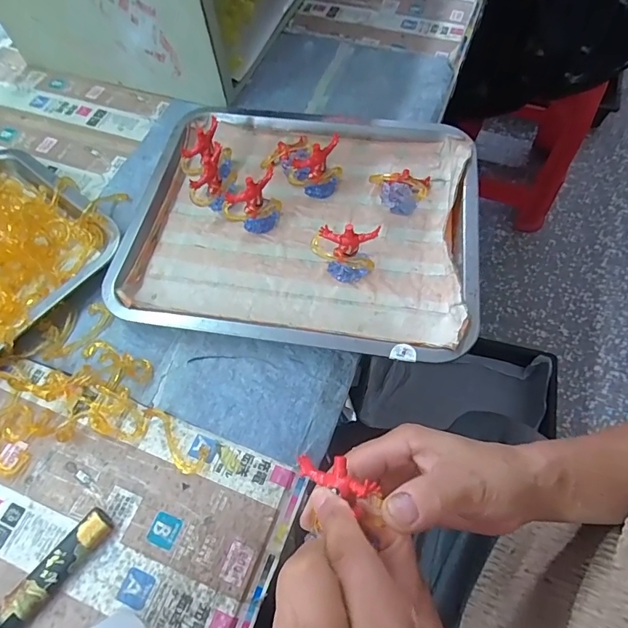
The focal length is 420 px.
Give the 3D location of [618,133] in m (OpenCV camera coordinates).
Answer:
(1.013, -0.600, 1.382)

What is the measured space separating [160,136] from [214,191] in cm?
13.4

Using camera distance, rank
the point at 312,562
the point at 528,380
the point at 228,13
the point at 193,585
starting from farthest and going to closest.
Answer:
1. the point at 528,380
2. the point at 228,13
3. the point at 193,585
4. the point at 312,562

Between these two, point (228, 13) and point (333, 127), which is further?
point (228, 13)

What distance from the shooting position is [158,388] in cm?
33.4

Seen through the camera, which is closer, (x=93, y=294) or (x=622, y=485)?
(x=622, y=485)

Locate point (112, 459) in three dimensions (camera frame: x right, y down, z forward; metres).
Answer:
(-0.151, 0.108, 0.311)

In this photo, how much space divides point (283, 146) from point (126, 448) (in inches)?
12.56

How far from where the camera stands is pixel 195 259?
0.385 m

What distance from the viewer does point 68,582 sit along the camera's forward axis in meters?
0.273

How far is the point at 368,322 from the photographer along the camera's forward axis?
34.9 cm

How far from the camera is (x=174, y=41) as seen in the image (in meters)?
0.430

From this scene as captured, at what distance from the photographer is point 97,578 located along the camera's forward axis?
0.276 metres

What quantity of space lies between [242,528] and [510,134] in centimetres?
151.8

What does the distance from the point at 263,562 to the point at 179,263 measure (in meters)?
0.253

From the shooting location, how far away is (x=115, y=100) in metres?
0.495

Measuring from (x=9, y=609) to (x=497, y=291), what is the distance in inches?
46.16

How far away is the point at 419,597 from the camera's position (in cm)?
20.7

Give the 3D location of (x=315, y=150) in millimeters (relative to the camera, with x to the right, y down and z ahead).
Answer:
(2, -150, 383)

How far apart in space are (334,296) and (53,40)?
0.452 meters

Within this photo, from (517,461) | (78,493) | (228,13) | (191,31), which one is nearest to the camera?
(517,461)

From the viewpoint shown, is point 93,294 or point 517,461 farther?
point 93,294

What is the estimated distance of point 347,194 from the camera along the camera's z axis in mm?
418
